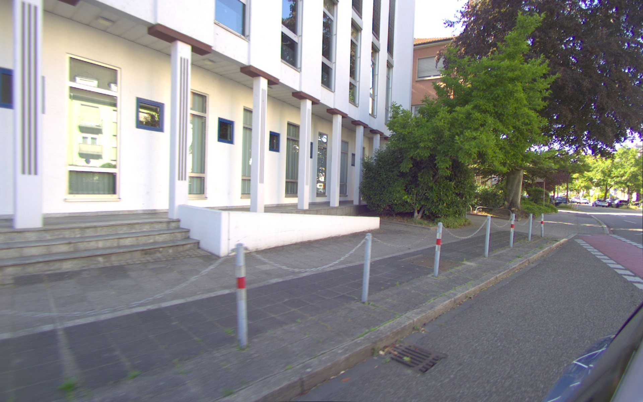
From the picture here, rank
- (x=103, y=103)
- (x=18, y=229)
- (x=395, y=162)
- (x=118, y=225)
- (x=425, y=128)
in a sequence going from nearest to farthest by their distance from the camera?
(x=18, y=229)
(x=118, y=225)
(x=103, y=103)
(x=425, y=128)
(x=395, y=162)

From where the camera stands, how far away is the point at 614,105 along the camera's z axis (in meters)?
14.1

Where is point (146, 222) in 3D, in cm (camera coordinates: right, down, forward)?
(-319, 46, 621)

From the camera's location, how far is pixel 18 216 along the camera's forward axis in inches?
190

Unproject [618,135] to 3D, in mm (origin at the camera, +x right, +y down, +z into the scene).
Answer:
(14085, -2793, 15560)

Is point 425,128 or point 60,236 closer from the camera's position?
point 60,236

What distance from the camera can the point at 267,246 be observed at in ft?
22.6

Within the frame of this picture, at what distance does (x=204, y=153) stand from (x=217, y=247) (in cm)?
379

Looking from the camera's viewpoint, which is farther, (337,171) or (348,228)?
(337,171)

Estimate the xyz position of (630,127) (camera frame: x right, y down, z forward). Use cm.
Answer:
(1577, -336, 1675)

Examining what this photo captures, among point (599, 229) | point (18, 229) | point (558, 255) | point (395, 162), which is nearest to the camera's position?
point (18, 229)

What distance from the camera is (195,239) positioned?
6398 millimetres

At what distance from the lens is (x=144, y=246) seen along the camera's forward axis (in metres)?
5.62

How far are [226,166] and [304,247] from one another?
151 inches

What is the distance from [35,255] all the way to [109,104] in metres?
3.66

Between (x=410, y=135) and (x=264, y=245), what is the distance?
270 inches

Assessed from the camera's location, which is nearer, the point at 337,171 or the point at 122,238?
the point at 122,238

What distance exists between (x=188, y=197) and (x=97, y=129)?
2449mm

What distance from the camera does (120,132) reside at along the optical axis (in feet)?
23.4

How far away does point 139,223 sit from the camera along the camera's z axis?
20.0ft

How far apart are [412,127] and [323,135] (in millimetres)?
4819

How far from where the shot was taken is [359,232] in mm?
9736

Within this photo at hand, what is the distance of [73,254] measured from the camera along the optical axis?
4899 millimetres
